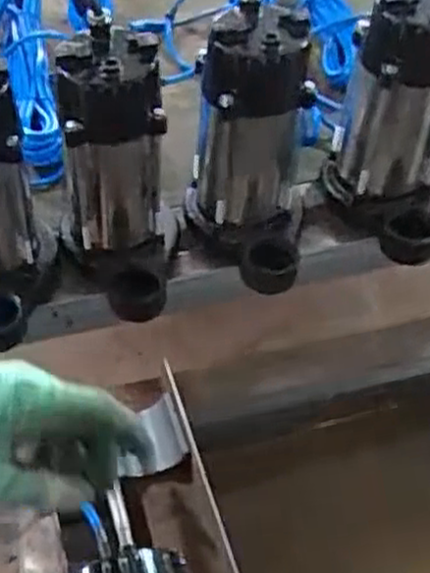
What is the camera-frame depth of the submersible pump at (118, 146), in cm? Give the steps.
Opposite edges: (107, 11), (123, 320)
Actual size across the view ~ 28.6 cm
Apparent size = sqrt((123 - 107)**2 + (320 - 11)**2) = 309 px
Focal length ~ 760 px
Distance = focal length * actual size / apparent size = 760 * 28.6 / 309 = 70.3 cm
